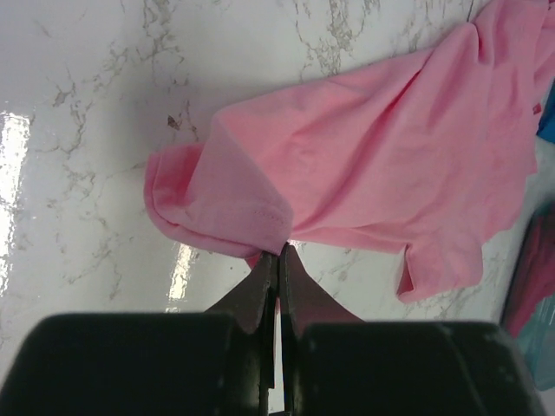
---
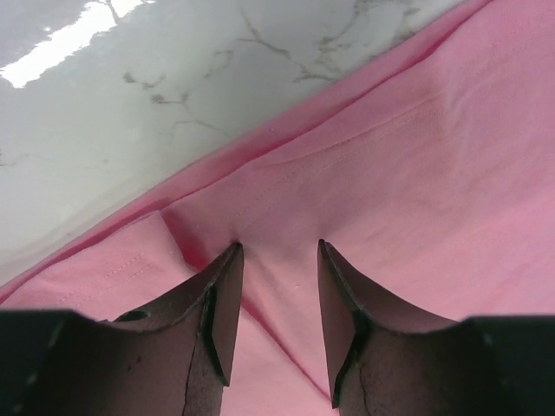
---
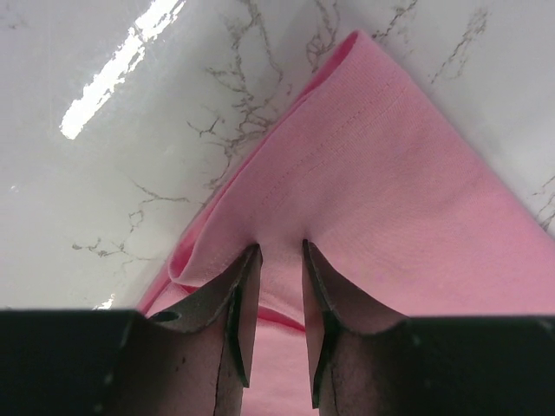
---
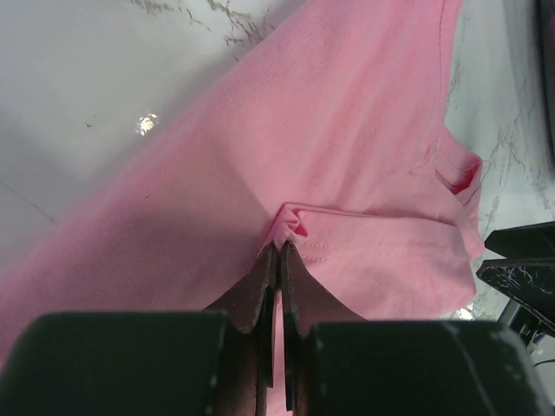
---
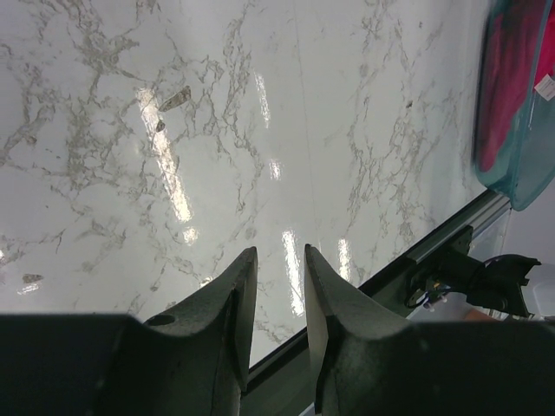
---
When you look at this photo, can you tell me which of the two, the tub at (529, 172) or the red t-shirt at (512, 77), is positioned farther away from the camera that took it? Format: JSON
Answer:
{"value": "tub"}
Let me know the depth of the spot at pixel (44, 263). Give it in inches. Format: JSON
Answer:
{"value_in": 8.5}
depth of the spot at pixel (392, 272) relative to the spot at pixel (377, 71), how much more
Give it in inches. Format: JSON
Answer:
{"value_in": 7.0}
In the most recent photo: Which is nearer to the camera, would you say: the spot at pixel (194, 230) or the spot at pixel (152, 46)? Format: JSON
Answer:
{"value": "spot at pixel (152, 46)"}
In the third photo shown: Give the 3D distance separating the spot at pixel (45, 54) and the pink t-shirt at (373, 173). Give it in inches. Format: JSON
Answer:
{"value_in": 4.5}
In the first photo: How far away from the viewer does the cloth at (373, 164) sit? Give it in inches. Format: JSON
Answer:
{"value_in": 13.0}
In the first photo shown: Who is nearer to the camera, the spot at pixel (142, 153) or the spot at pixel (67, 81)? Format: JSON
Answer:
{"value": "spot at pixel (67, 81)"}
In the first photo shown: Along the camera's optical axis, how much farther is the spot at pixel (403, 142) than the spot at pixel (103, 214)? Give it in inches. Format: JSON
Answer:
{"value_in": 4.3}
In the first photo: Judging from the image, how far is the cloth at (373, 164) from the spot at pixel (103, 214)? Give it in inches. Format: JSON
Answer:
{"value_in": 9.4}
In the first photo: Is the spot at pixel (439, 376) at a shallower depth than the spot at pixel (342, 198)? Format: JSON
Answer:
{"value": true}
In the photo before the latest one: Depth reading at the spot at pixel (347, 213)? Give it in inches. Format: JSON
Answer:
{"value_in": 6.5}
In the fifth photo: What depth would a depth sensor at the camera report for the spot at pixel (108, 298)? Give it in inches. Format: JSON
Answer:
{"value_in": 9.9}
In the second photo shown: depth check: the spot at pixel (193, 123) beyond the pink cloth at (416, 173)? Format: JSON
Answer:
{"value": false}
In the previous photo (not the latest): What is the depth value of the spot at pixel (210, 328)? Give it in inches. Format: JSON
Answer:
{"value_in": 1.5}
